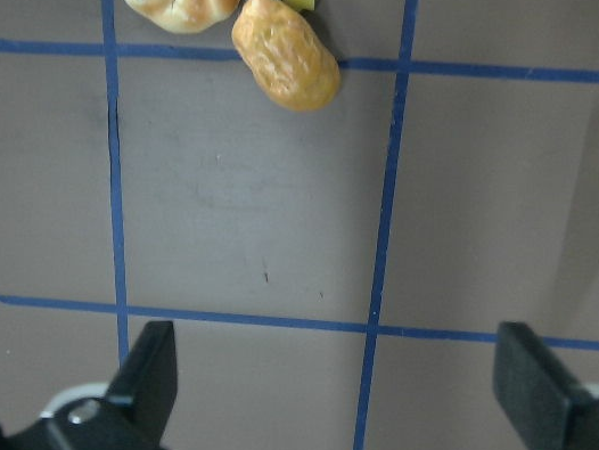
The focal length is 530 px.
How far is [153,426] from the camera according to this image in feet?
0.377

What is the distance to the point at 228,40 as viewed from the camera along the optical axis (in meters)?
0.422

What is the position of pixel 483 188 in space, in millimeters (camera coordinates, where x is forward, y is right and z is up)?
(446, 155, 31)

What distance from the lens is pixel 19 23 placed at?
42.6 centimetres

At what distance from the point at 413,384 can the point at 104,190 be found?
33.2 cm

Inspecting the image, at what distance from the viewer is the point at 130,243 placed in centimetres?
47.3

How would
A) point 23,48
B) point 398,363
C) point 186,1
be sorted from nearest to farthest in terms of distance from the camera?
point 186,1
point 23,48
point 398,363

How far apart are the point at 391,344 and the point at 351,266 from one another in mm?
84

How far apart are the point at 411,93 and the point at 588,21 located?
14.5cm

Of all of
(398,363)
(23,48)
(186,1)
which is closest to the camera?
(186,1)

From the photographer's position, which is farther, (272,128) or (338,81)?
(272,128)

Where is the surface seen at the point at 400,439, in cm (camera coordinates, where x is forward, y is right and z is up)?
(50.9, 9.6, -20.4)

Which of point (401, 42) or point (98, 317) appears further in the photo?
point (98, 317)

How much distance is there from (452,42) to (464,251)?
0.175m

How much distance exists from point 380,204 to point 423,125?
2.93 inches

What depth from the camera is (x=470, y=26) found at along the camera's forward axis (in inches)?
16.22

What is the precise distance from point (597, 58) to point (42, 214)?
0.485m

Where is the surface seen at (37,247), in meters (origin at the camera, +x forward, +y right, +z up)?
(0.478, -0.239, -0.021)

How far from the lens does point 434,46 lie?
41.7 cm

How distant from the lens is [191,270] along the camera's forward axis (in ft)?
1.566

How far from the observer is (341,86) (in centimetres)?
43.0

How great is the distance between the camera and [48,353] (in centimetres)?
50.6
